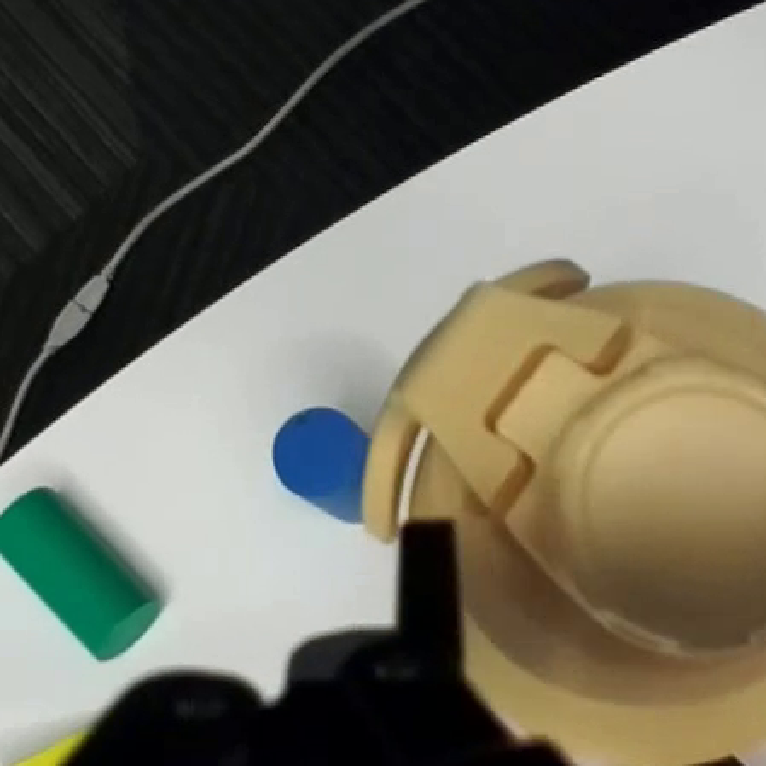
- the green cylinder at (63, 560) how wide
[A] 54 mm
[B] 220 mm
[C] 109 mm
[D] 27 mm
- D
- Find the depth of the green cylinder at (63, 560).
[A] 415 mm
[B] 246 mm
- A
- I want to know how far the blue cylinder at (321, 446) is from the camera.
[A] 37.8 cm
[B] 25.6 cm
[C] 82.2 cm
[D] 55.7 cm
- A
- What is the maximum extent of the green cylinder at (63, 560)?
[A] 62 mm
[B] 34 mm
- A
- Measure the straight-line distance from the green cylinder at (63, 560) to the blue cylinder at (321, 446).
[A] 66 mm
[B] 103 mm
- B
